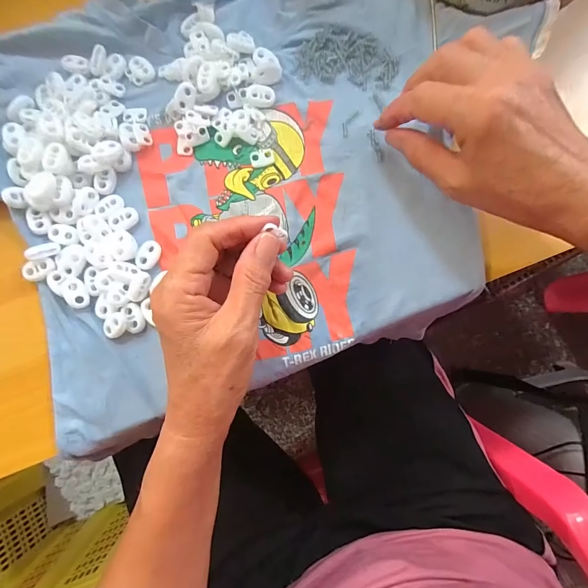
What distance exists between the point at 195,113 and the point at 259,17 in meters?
0.098

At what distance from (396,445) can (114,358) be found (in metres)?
0.303

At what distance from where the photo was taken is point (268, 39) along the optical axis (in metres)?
0.278

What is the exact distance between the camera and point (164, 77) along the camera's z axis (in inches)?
10.78

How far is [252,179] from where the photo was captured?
27.3 cm

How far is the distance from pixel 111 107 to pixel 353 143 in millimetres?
192

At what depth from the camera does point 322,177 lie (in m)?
0.271

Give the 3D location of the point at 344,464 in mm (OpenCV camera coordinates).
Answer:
(57, 192, 389)

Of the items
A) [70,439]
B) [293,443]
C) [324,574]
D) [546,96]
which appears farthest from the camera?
[293,443]

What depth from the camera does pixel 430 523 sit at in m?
0.352

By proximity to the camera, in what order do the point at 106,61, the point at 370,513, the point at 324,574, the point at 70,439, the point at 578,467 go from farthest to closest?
the point at 578,467
the point at 370,513
the point at 324,574
the point at 106,61
the point at 70,439

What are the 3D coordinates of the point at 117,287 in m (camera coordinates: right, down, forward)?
(-0.129, -0.005, 0.252)

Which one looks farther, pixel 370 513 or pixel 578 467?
pixel 578 467

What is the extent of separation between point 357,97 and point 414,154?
0.275 feet

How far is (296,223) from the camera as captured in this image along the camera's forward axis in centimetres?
27.0

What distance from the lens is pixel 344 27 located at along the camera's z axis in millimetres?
282

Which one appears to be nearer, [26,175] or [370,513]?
[26,175]

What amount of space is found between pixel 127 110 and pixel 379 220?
21.6 centimetres

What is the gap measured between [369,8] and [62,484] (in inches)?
36.07

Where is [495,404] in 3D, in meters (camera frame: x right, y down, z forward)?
(0.395, 0.216, 0.679)

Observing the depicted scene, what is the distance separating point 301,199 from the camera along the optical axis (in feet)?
0.890

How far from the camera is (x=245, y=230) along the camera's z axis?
207 mm

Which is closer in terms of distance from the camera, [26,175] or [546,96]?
[546,96]
